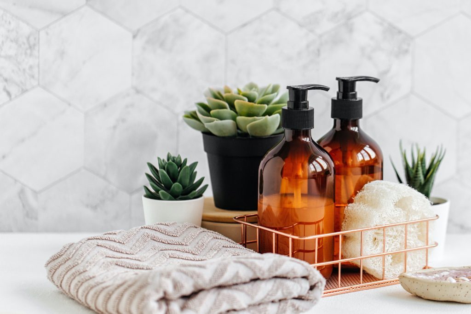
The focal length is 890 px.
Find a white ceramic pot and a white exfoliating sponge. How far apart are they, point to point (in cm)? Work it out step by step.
White ceramic pot: pixel (439, 230), depth ~ 104.2 cm
White exfoliating sponge: pixel (384, 213), depth ~ 92.7 cm
Gap across the image ~ 8.8 cm
Depth gap = 104.2 - 92.7 = 11.5 cm
Straight-line distance = sqrt(gap across the image**2 + depth gap**2) = sqrt(8.8**2 + 11.5**2) = 14.5 cm
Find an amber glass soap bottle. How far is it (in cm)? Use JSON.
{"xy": [297, 185], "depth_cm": 90.2}
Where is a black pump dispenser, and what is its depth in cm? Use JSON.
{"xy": [299, 108], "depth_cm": 90.0}
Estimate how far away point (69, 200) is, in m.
1.17
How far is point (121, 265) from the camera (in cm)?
84.7
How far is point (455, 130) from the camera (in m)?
1.19
